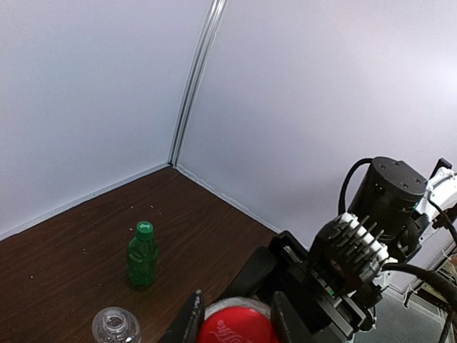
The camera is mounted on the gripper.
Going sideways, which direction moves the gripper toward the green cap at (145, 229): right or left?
left
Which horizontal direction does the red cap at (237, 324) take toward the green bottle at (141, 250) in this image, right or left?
left
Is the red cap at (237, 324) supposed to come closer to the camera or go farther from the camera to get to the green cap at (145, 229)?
farther
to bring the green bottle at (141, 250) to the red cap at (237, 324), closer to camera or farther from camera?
closer
